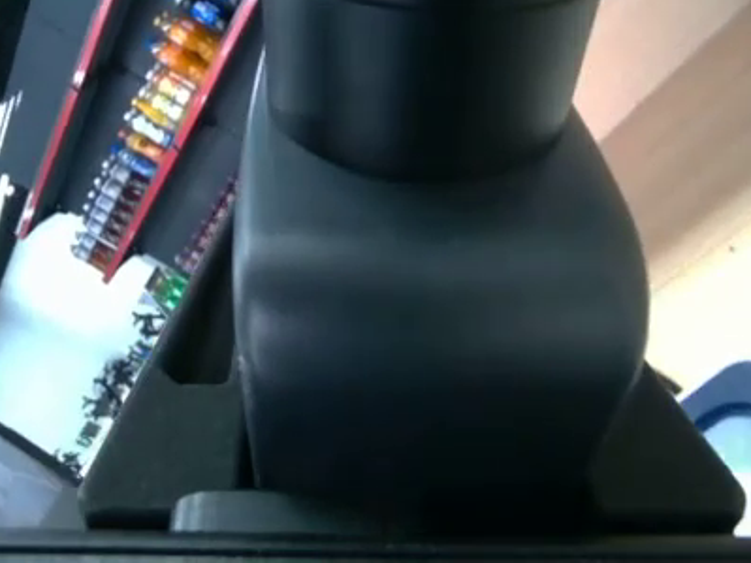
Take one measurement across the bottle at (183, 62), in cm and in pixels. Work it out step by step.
Actual size ~ 19.6 cm
Endpoints: (150, 42), (203, 74)
Apparent size = sqrt((203 - 150)**2 + (74 - 42)**2) = 62 px
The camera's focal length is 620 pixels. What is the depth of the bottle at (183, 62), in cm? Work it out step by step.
Depth = focal length * actual size / apparent size = 620 * 19.6 / 62 = 196.0 cm
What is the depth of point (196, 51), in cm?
200.4
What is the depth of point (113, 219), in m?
2.320
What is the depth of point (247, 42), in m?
2.056
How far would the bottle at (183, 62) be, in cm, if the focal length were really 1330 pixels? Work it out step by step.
Depth = focal length * actual size / apparent size = 1330 * 19.6 / 62 = 420.5 cm
